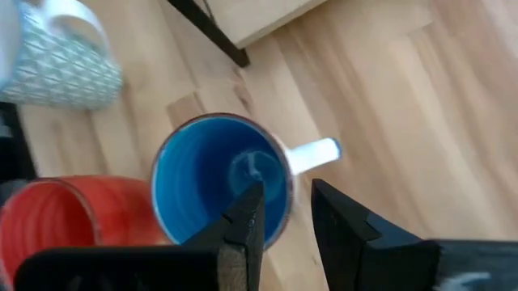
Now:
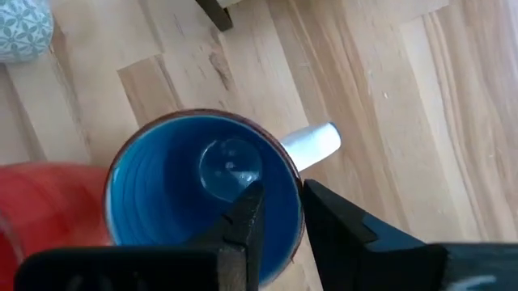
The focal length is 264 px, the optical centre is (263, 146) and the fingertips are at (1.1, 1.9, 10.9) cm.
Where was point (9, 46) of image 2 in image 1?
[94, 96]
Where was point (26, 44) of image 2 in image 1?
[105, 93]
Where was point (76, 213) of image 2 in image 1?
[130, 212]
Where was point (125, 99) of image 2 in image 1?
[171, 127]
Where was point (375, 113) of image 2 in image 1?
[380, 121]
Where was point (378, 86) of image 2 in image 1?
[379, 96]
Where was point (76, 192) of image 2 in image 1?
[131, 196]
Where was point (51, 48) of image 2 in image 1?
[120, 96]
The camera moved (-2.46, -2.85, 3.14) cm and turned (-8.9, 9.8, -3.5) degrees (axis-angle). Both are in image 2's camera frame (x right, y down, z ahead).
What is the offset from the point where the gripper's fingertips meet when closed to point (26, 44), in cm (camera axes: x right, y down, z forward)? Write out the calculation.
In image 1: (105, 93)
Lens distortion: small
Corrected for the turn = (105, 93) rotated by (8.9, -9.8, 3.5) degrees = (31, 25)
Disparity in y = 25 - 44 = -19 px
Pixels from centre = 25 - 146 = -121 px
Depth = (focal length * move down - pixels from centre * move ahead) / disparity = (264 * (-2.85) - (-121) * 3.14) / (-19) = (-752.4 - (-379.94)) / (-19) = -372.46 / (-19) = 19.6 cm
Right of the camera: about -17.8 cm
Down from the camera: about -7.7 cm
From the fingertips = (right, down, depth) - fingertips = (-17.8, -7.7, 19.6) - (1.1, 1.9, 10.9) = (-18.9, -9.6, 8.7) cm
Between the fingers? no
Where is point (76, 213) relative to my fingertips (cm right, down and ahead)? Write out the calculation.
In image 1: (130, 212)
Lens distortion: small
Corrected for the turn = (130, 212) rotated by (8.9, -9.8, 3.5) degrees = (69, 164)
Disparity in y = 164 - 213 = -49 px
Pixels from centre = 164 - 146 = 18 px
Depth = (focal length * move down - pixels from centre * move ahead) / disparity = (264 * (-2.85) - 18 * 3.14) / (-49) = (-752.4 - 56.52) / (-49) = -808.92 / (-49) = 16.5 cm
Right of the camera: about -11.8 cm
Down from the camera: about 4.3 cm
From the fingertips = (right, down, depth) - fingertips = (-11.8, 4.3, 16.5) - (1.1, 1.9, 10.9) = (-12.9, 2.4, 5.6) cm
Between the fingers? no
